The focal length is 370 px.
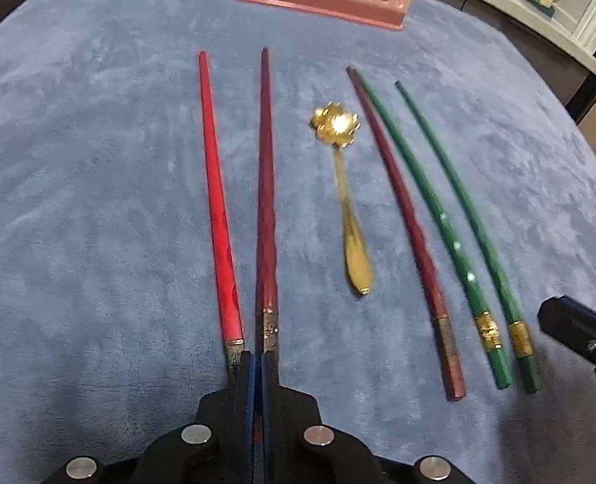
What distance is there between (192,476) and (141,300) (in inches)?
3.44

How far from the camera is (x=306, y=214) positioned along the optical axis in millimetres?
179

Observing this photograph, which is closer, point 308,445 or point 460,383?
point 308,445

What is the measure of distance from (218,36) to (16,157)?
0.576 ft

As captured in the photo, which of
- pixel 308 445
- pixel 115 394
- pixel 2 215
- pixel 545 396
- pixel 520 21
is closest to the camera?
pixel 308 445

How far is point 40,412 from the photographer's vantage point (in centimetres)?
10.2

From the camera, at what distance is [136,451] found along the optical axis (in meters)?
0.11

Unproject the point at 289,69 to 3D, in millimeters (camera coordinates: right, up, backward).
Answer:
(-4, 123, -246)

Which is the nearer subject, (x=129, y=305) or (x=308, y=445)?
(x=308, y=445)

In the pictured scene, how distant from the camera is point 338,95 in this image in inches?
9.51

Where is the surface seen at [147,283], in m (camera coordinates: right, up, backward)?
(-0.060, -0.016, -0.141)

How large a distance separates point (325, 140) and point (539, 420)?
19.8 centimetres

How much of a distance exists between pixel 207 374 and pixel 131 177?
0.328ft

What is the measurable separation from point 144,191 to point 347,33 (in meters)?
0.26

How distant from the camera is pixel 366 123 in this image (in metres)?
0.23

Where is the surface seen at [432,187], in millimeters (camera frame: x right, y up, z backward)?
(80, 33, -211)

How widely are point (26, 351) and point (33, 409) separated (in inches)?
0.93

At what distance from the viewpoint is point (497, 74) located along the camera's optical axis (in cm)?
37.6

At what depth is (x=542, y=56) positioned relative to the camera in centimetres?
76.2

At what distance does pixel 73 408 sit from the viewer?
10.7 cm

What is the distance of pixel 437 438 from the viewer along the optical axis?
135mm

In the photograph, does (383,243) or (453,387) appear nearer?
(453,387)

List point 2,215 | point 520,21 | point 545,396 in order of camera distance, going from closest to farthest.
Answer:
point 2,215, point 545,396, point 520,21
